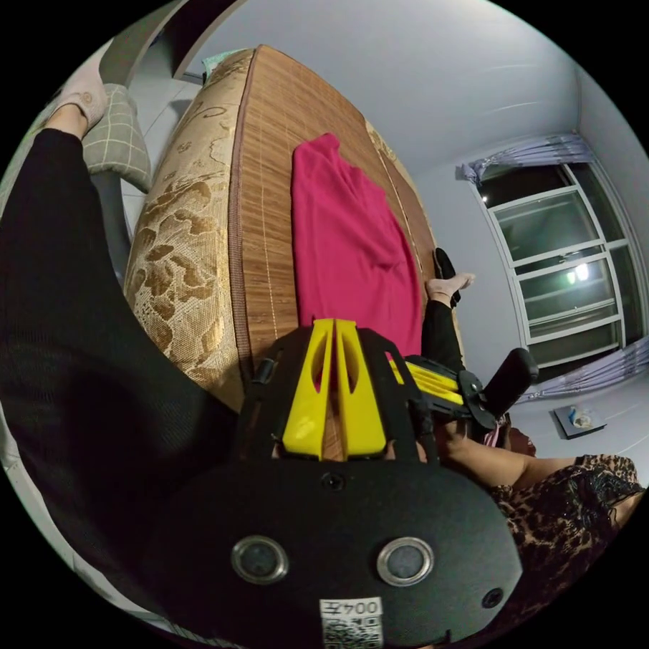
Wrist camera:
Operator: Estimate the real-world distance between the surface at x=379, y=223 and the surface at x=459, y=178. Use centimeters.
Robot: 385.9 centimeters
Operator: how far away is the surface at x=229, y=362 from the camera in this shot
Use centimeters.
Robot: 27.2 centimeters
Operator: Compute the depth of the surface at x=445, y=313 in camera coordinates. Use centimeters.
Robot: 103.4 centimeters
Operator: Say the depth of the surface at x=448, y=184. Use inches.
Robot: 111.5 inches
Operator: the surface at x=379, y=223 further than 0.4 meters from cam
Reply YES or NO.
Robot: YES
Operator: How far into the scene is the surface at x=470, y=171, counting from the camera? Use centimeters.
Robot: 249.3 centimeters
